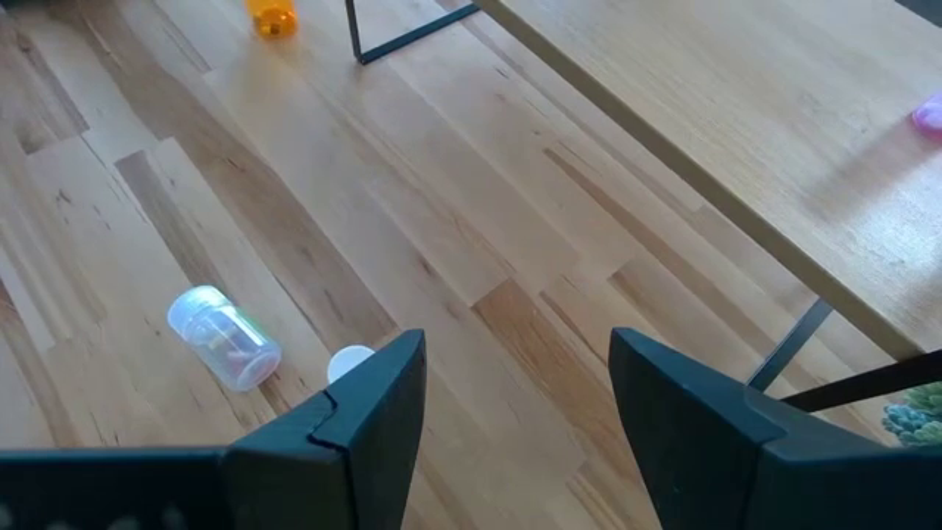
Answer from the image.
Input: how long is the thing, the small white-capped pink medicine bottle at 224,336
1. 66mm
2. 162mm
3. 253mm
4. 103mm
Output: 1
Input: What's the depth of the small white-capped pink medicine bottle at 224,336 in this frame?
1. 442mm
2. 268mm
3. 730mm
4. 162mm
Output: 2
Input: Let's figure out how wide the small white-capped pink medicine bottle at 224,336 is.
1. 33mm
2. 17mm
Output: 1
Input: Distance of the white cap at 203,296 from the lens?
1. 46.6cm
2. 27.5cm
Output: 2
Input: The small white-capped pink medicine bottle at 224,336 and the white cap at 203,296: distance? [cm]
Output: 2.8cm
